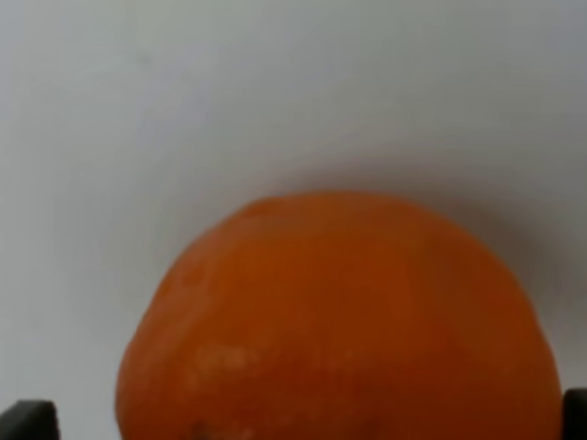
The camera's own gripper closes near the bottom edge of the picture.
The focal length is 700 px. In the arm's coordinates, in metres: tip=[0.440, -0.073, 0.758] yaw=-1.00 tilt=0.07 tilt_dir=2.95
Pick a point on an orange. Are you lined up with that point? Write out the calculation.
Orange: at (338, 364)
Spot straight below the gripper: (311, 308)
Error right in the picture ≈ 0.004 m
Error up in the picture ≈ 0.027 m (as if seen from straight overhead; perspective puts the point's pixel below the landing spot)
Picture right, in the arm's axes = (cos(yaw), sin(yaw)) = (cos(-1.00), sin(-1.00)) = (0.540, -0.841)
Picture up, in the arm's axes = (-sin(yaw), cos(yaw)) = (0.841, 0.540)
Move = error right · picture right + error up · picture up = 0.004 · (0.540, -0.841) + 0.027 · (0.841, 0.540) = (0.025, 0.011) m
Goal = tip + move = (0.440, -0.073) + (0.025, 0.011) = (0.465, -0.062) m
Distance to move = √(0.025² + 0.011²) = 0.027 m
Lined up (within 0.02 m)? 0.027 ≥ 0.02, so no
